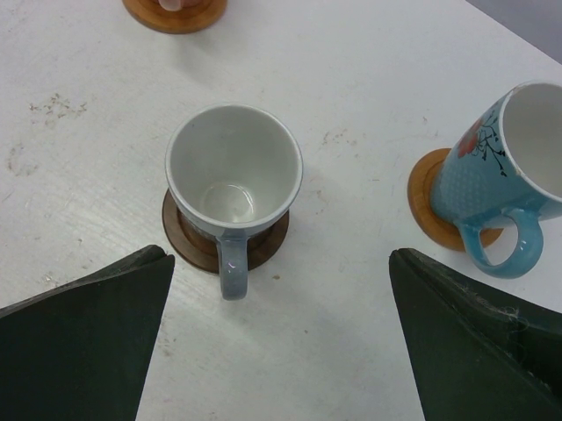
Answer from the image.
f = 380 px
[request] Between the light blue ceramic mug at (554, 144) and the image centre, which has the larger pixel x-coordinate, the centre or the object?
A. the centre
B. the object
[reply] B
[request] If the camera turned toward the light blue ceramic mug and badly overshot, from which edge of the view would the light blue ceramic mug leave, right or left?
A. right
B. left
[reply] B
